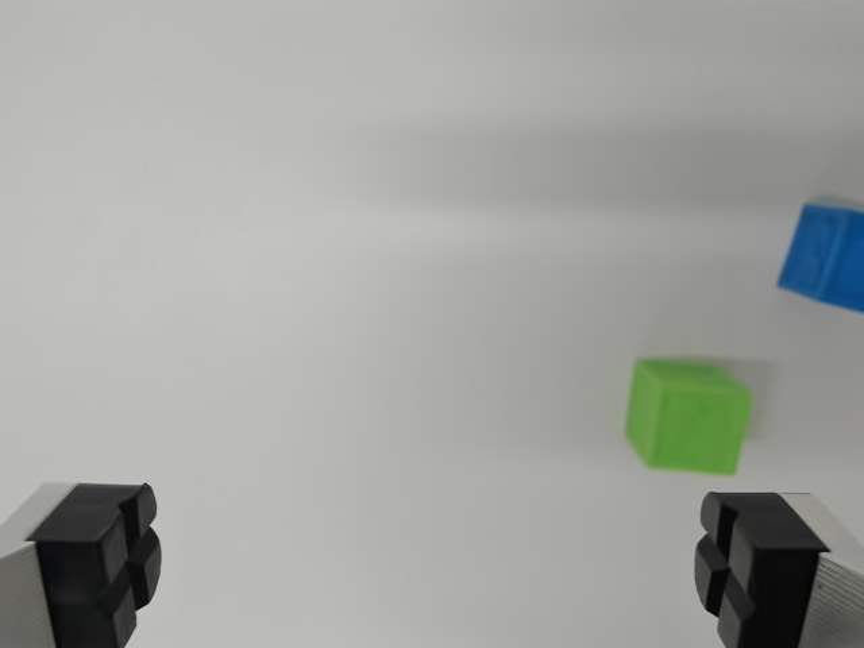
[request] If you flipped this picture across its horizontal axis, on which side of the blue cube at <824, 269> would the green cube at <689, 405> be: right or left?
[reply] left
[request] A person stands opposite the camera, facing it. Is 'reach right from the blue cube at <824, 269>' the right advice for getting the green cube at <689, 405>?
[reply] yes
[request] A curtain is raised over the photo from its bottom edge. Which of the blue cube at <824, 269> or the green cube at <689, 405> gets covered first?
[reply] the green cube
